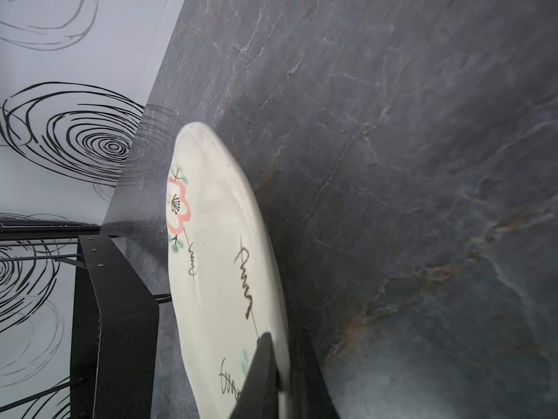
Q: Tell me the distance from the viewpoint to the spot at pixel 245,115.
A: 0.178 metres
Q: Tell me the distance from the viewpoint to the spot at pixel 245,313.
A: 0.131 metres
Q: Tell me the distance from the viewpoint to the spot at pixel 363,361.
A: 0.105 metres
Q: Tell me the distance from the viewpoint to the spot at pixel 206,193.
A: 0.151 metres
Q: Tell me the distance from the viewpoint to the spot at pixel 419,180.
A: 0.091 metres
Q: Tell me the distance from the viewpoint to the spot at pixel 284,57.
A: 0.147 metres
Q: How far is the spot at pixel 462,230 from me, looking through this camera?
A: 0.081 metres
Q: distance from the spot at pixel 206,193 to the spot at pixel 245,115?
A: 0.067 metres
